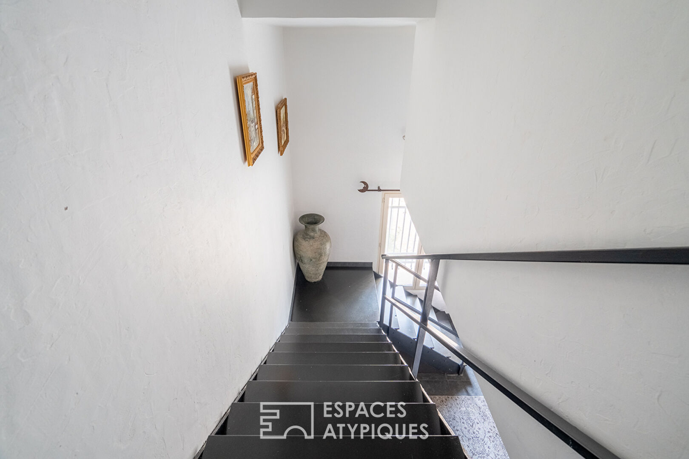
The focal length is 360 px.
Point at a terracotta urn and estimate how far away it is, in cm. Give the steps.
Position in the image: (312, 247)
Opposite edges: (311, 213), (313, 281)
Size in pixels = sqrt((313 - 311)**2 + (281 - 213)**2) = 68 px
Actual size ~ 64.4 cm
Depth = focal length * actual size / size in pixels = 360 * 64.4 / 68 = 340.9 cm
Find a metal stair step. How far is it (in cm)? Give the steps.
Position in the image: (347, 414)
Opposite edges: (227, 418), (438, 416)
Size in pixels = sqrt((438 - 227)**2 + (418 - 416)**2) = 211 px
Actual size ~ 88.9 cm
Depth = focal length * actual size / size in pixels = 360 * 88.9 / 211 = 151.7 cm
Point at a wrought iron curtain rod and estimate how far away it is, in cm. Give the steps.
Position in the image: (367, 189)
Opposite edges: (357, 190), (398, 191)
Size in pixels = sqrt((398 - 357)**2 + (191 - 190)**2) = 41 px
Actual size ~ 39.8 cm
Depth = focal length * actual size / size in pixels = 360 * 39.8 / 41 = 349.5 cm
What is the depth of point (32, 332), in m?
0.93
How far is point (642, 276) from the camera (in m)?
0.96
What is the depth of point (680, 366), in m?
0.93
